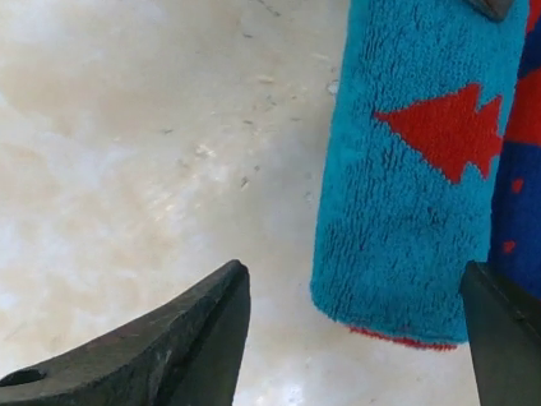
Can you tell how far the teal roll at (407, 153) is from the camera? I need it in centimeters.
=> Roughly 14.3cm
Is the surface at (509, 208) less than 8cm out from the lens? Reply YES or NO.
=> NO
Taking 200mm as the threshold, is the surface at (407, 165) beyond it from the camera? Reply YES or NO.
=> NO
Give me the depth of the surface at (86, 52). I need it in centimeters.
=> Roughly 19.5cm
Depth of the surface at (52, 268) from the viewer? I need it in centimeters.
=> Roughly 20.6cm
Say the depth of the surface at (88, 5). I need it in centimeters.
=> Roughly 19.3cm
